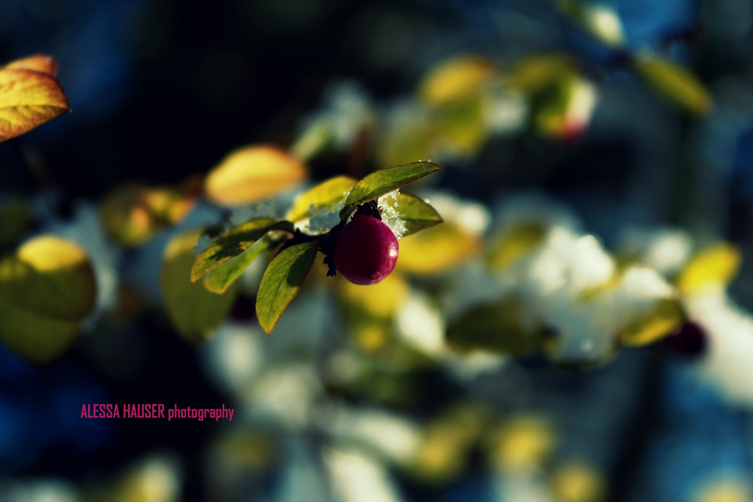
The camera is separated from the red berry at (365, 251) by 6.7 centimeters.
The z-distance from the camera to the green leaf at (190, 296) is 8.6 centimeters.
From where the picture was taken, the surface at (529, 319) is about 10.3 centimeters away.
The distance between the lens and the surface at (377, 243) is 6.8 centimeters.
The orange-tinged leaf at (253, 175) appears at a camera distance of 9.7 centimeters.
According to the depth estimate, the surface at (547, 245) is 12.1 centimeters from the camera.
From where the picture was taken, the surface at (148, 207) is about 10.6 centimeters away.
